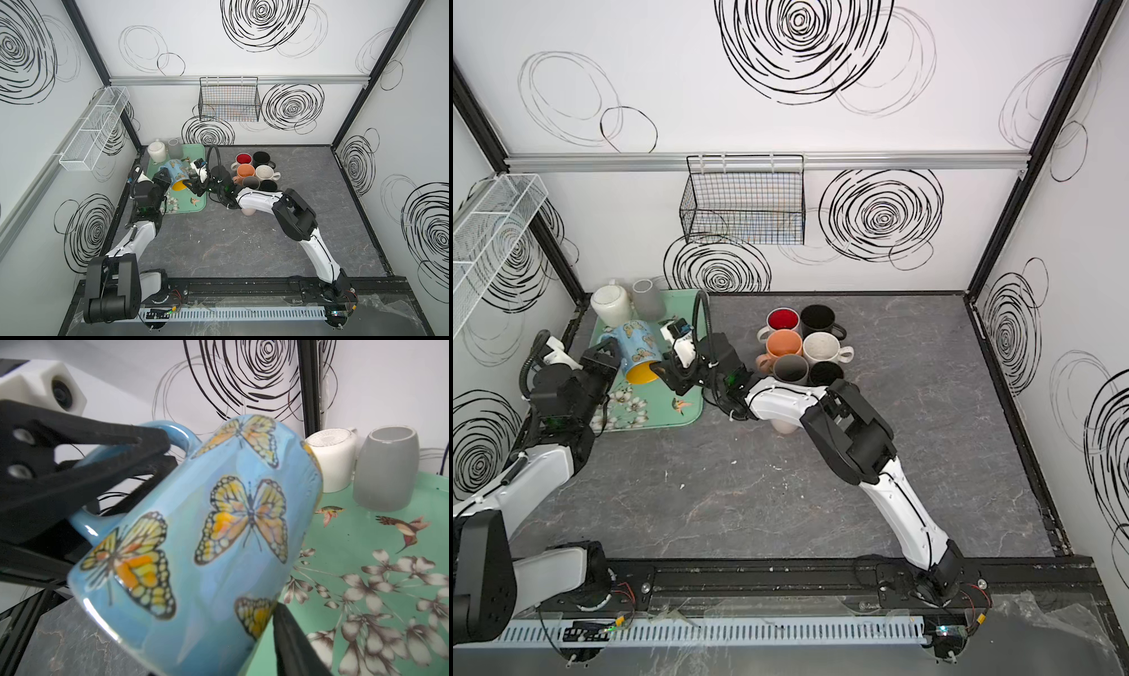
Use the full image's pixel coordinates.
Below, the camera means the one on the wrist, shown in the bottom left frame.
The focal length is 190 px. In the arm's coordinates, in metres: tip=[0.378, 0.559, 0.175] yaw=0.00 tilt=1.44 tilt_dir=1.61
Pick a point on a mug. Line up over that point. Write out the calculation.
Mug: at (208, 529)
Going straight down, the gripper lands at: (236, 614)
Offset right in the picture: about 0.005 m, after correcting for the viewing angle (in raw pixels, the point is left of the landing spot)
Offset up in the picture: about 0.003 m
Picture right, in the arm's axes = (cos(yaw), sin(yaw)) = (cos(0.00), sin(0.00)) = (1.000, 0.000)
Picture up, in the arm's axes = (-sin(yaw), cos(yaw)) = (0.000, 1.000)
Move = offset right * picture right + offset up * picture up = 0.005 * (1.000, 0.000) + 0.003 * (0.000, 1.000) = (0.005, 0.003) m
New position = tip + move = (0.378, 0.559) + (0.005, 0.003) = (0.383, 0.562) m
Length of the move = sqrt(0.005^2 + 0.003^2) = 0.006 m
Already lined up (within 0.02 m)? 0.006 < 0.02, so yes
